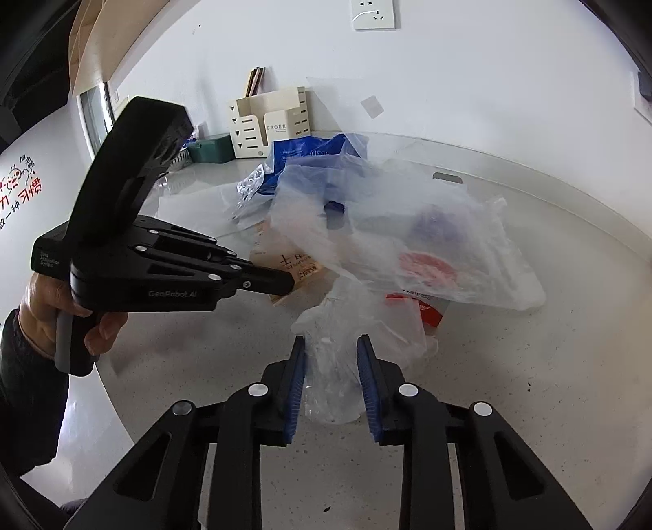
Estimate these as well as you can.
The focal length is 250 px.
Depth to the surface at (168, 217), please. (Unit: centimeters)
Maybe 30.7 cm.
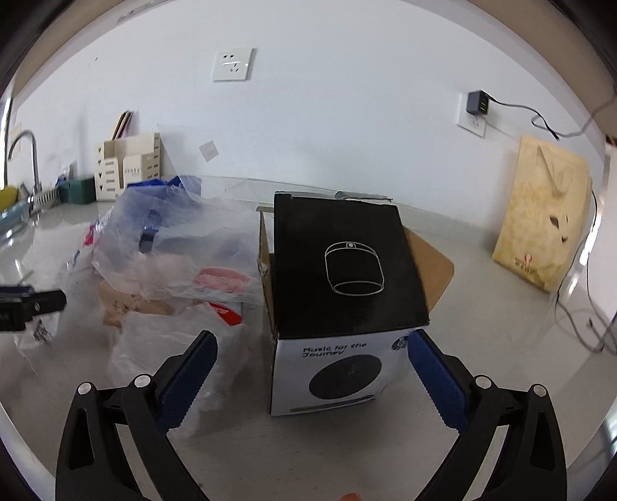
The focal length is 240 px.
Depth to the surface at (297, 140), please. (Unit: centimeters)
Maybe 48.1 cm.
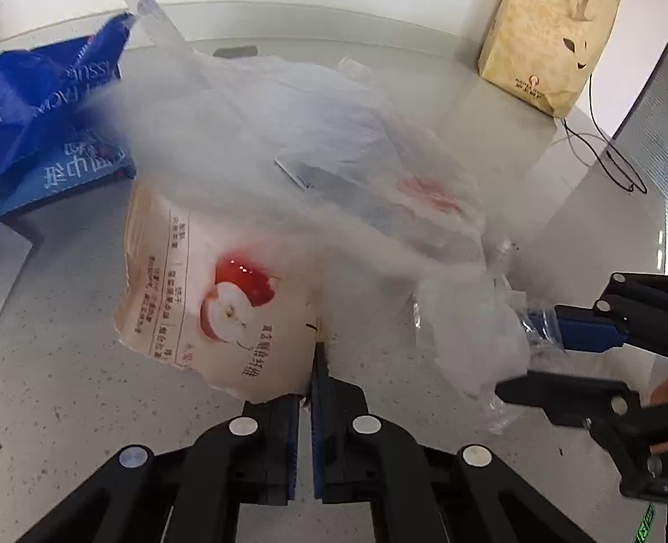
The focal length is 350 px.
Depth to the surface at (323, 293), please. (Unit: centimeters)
Maybe 11.7 cm.
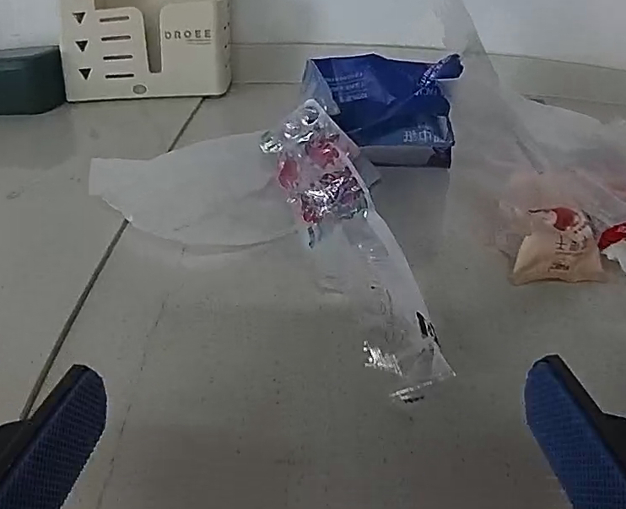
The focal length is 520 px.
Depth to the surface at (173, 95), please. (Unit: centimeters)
Maybe 59.3 cm.
